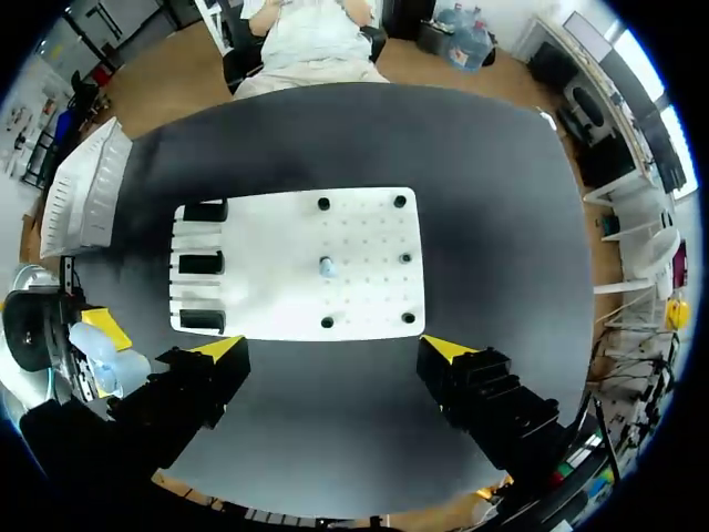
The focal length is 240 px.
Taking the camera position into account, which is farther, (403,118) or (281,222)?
(403,118)

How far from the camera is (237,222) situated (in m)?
0.245

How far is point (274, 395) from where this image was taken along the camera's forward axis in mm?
224

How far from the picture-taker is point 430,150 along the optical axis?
0.261 meters

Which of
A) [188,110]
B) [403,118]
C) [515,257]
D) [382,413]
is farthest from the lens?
[188,110]

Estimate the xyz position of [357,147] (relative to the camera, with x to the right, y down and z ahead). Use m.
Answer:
(0.019, -0.134, 0.262)

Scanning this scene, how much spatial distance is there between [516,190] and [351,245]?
252mm

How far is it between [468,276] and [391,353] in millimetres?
121

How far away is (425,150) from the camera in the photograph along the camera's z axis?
0.261 meters

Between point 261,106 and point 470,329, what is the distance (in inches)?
15.96

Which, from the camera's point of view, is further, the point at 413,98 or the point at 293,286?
the point at 413,98

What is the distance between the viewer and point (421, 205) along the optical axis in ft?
0.822

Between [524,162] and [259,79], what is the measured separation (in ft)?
2.294

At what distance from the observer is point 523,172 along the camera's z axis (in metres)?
0.258

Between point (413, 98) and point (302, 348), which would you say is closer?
point (302, 348)

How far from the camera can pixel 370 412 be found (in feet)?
0.721

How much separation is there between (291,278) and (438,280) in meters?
0.155

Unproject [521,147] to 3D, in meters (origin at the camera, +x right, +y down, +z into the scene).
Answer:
(0.291, -0.179, 0.265)

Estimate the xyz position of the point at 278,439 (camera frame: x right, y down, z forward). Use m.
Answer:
(-0.076, 0.220, 0.215)

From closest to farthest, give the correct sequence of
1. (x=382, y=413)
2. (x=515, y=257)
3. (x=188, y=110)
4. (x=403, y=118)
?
(x=382, y=413) → (x=515, y=257) → (x=403, y=118) → (x=188, y=110)

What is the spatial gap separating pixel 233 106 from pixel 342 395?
0.425 m

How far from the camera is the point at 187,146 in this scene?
0.273 metres

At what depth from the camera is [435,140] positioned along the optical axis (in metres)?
0.264
